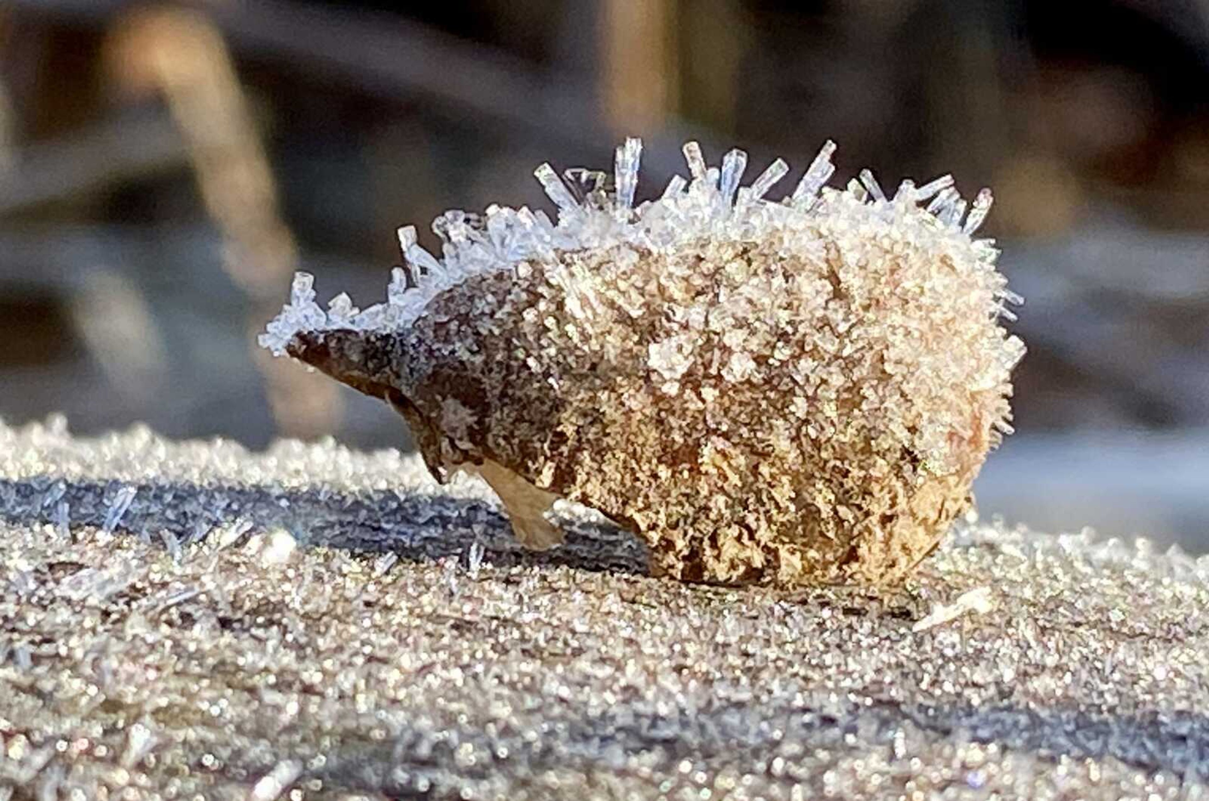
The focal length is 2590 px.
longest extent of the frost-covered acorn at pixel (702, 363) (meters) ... 0.024
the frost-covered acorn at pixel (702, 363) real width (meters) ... 0.014
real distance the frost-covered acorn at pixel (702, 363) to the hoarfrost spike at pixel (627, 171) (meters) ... 0.007
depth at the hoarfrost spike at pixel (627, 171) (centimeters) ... 8.4
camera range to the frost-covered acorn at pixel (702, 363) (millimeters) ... 81
